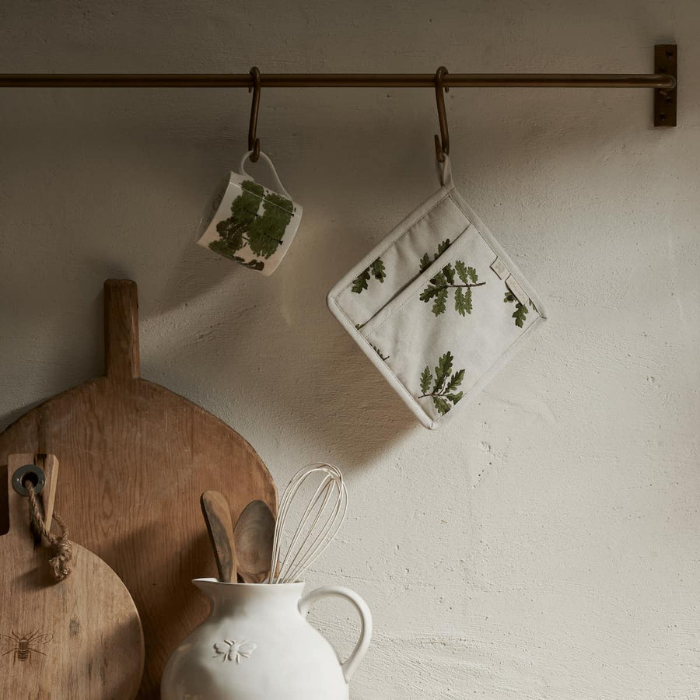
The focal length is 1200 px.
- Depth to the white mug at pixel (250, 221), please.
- about 1.33m
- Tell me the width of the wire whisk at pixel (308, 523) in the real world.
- about 0.07m
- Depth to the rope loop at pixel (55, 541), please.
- about 1.33m
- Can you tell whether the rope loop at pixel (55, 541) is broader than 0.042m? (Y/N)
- N
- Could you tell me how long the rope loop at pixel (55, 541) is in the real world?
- about 0.12m
